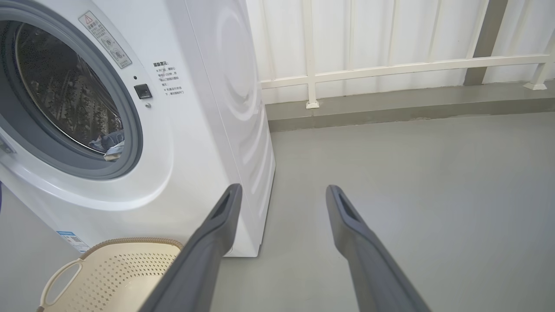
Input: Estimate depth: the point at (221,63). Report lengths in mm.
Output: About 382 mm.
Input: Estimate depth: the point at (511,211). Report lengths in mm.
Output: About 511 mm.
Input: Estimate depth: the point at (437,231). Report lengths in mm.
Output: About 513 mm.
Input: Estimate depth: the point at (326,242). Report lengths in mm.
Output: About 540 mm.
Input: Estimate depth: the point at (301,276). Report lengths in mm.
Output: About 478 mm.
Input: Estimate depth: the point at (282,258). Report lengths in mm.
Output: About 523 mm.
